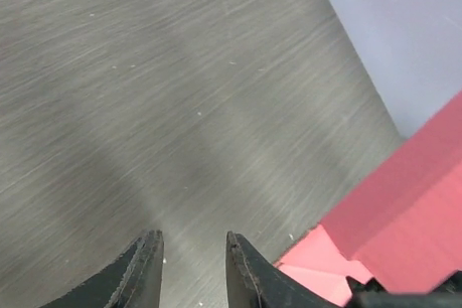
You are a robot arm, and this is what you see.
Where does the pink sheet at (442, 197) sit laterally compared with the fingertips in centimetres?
7.4cm to the right
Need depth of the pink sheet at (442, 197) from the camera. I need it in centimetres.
approx. 11.6cm
